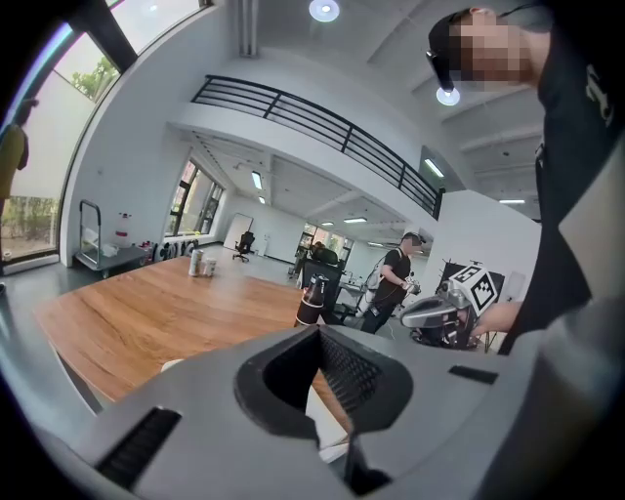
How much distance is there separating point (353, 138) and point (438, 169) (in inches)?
127.62

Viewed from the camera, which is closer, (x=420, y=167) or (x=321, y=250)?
(x=321, y=250)

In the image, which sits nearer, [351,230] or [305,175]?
[305,175]

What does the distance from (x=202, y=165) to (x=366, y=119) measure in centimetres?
444.0

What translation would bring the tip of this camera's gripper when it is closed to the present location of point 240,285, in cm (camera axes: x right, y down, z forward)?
(-45.6, 15.6, 71.4)

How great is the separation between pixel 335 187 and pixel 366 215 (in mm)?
1501

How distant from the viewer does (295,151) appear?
2.067 meters

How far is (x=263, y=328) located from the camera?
20.25 inches

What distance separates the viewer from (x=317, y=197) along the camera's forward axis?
4.302 m

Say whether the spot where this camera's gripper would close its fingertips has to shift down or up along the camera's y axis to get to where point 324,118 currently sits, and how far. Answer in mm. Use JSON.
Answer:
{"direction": "up", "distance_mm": 2560}

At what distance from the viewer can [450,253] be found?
2.612m

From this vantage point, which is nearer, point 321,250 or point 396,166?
point 321,250

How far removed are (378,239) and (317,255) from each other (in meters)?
3.973

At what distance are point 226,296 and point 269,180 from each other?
4.106m

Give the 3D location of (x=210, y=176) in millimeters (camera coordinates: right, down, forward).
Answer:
(-3513, -2528, 4034)

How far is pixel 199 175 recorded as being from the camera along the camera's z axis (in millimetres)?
3497

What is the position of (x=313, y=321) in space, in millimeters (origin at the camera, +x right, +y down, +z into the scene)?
(-3, 284, 557)

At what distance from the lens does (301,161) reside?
220.1 cm

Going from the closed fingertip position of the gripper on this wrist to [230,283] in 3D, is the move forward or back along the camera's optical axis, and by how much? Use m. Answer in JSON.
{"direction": "forward", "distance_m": 0.682}

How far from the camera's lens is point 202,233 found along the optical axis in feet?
15.914

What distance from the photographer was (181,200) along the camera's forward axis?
3053 millimetres

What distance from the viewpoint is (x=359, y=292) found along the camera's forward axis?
3.013 meters

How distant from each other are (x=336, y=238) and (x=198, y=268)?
483.2 centimetres

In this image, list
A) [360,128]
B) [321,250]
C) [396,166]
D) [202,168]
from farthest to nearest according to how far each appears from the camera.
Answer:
1. [202,168]
2. [396,166]
3. [360,128]
4. [321,250]

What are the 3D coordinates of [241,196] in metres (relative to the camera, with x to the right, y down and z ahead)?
(-2.894, -2.159, 5.288)

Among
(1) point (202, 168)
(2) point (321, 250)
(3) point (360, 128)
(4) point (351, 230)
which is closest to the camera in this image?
(2) point (321, 250)

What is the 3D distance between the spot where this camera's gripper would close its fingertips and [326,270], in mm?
1670
